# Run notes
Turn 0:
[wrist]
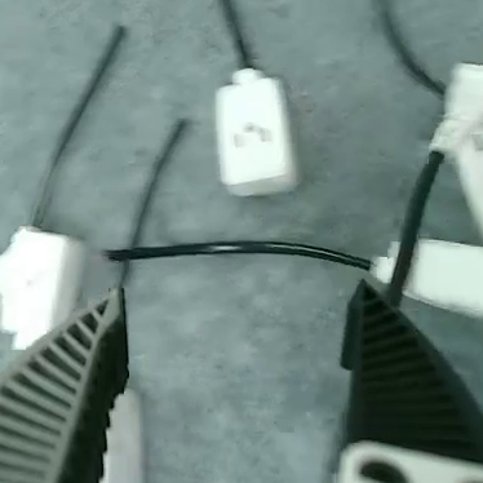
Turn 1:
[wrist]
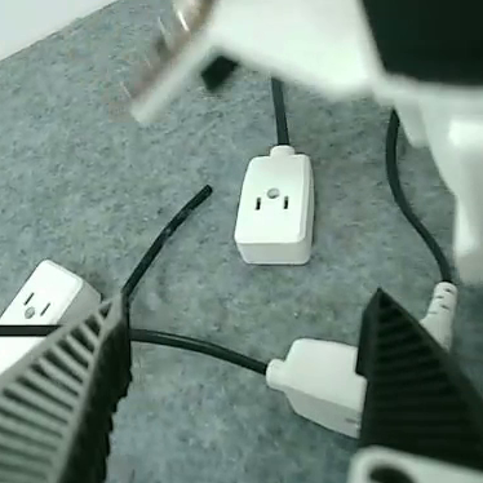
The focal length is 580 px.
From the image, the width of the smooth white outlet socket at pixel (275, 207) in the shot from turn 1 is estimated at 3.1 centimeters.
